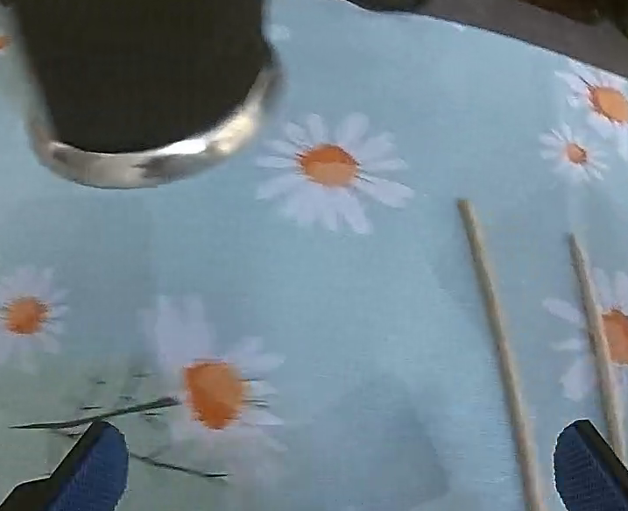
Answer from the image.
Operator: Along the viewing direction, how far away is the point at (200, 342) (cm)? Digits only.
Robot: 17
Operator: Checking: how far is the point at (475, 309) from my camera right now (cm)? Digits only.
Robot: 18
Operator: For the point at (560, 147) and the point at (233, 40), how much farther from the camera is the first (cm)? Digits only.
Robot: 4
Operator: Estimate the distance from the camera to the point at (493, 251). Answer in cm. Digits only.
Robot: 20
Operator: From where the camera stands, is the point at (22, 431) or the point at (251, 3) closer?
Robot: point at (22, 431)
